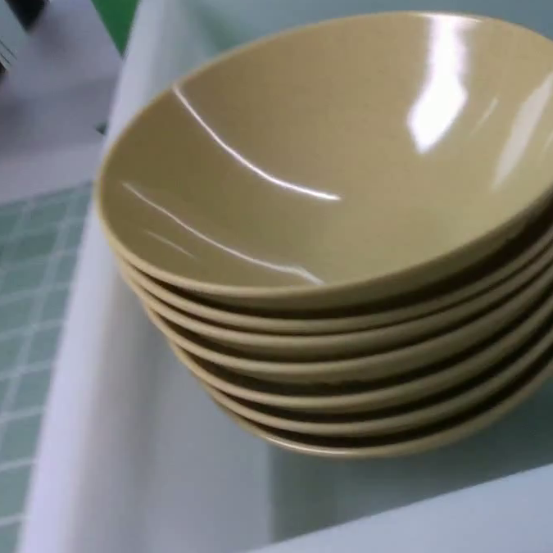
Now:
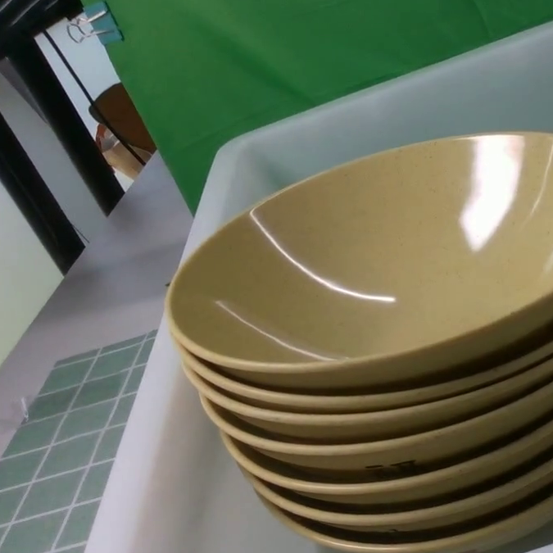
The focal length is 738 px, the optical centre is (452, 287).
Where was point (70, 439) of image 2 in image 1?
[8, 297]
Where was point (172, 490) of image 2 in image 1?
[120, 390]
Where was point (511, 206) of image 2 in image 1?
[465, 101]
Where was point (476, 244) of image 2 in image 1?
[426, 140]
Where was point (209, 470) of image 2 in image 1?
[156, 365]
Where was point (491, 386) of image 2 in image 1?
[438, 315]
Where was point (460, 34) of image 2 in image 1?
out of view
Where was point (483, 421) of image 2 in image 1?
[428, 347]
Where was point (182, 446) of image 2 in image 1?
[127, 344]
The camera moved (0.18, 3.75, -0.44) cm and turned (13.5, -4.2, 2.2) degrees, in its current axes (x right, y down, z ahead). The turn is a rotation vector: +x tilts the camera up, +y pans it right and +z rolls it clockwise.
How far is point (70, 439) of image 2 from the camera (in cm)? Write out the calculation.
In image 1: (8, 297)
Lens distortion: small
With the camera's turn undone = (8, 297) rotated by (-13.5, 4.2, -2.2) degrees = (70, 487)
Shift in y = 487 − 439 = 48 px
Pixels from centre = 487 − 287 = 200 px
Depth = (focal length × move down − pixels from centre × move ahead) / shift = (738 × 3.75 − 200 × (-0.44)) / 48 = (2767.5 − (-88)) / 48 = 2855.5 / 48 = 59.5 cm
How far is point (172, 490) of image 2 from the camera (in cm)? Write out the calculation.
In image 1: (120, 390)
Lens distortion: small
With the camera's turn undone = (120, 390) rotated by (-13.5, 4.2, -2.2) degrees = (172, 583)
Shift in y = 583 − 490 = 93 px
Pixels from centre = 583 − 287 = 296 px
Depth = (focal length × move down − pixels from centre × move ahead) / shift = (738 × 3.75 − 296 × (-0.44)) / 93 = (2767.5 − (-130.24)) / 93 = 2897.74 / 93 = 31.2 cm
